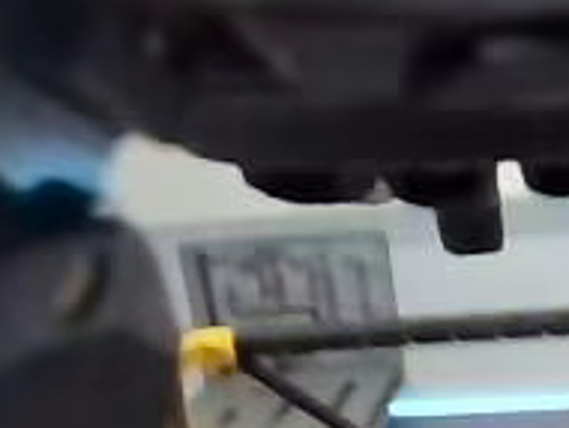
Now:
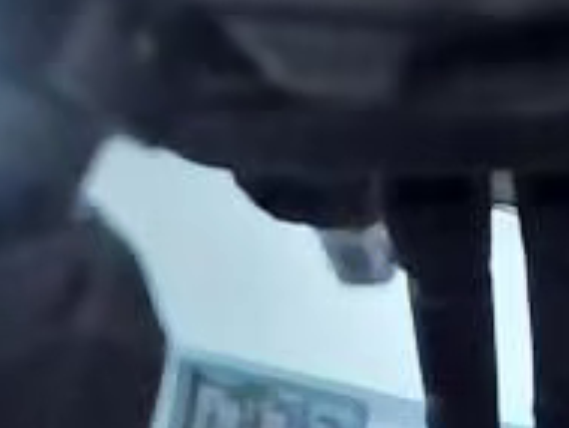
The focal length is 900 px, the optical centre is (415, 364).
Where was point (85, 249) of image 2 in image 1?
on the gripper
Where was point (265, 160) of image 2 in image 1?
on the gripper
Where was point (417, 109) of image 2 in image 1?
on the gripper
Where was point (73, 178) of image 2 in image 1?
on the gripper
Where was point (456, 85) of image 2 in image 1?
on the gripper
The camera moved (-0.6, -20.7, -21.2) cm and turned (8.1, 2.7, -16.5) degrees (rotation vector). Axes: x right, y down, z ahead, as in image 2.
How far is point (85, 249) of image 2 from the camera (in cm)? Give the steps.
Same point in image 1: it moves with the camera, so can't triangulate
Depth ≈ 6.8 cm
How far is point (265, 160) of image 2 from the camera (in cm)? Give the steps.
Same point in image 1: it moves with the camera, so can't triangulate
Depth ≈ 7.2 cm
